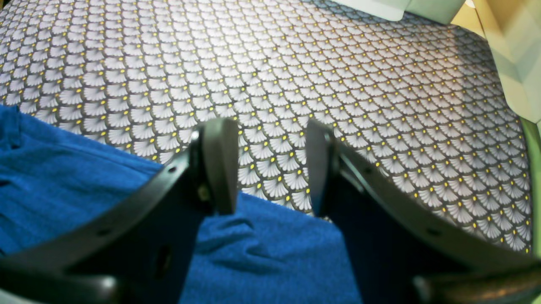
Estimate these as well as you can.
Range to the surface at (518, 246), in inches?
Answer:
11.1 in.
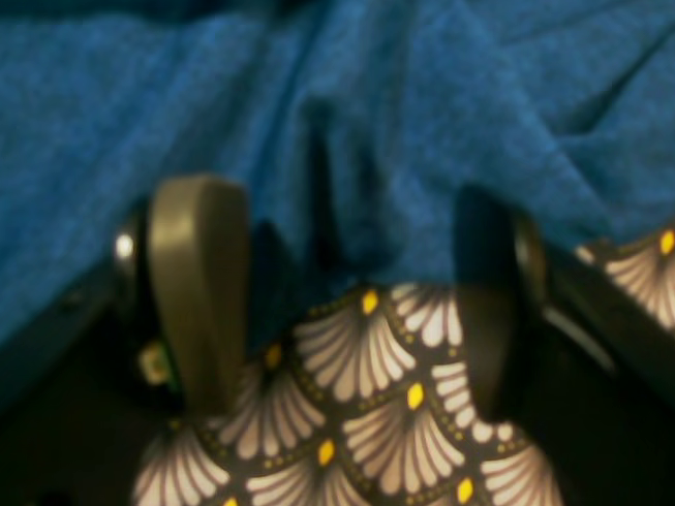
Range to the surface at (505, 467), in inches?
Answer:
5.8 in.
